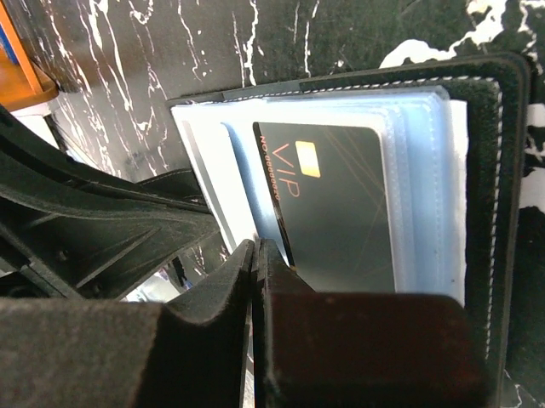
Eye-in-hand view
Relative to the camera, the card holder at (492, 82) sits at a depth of 2.6 inches.
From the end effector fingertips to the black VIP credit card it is 2.4 inches.
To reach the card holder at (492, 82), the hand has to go right.
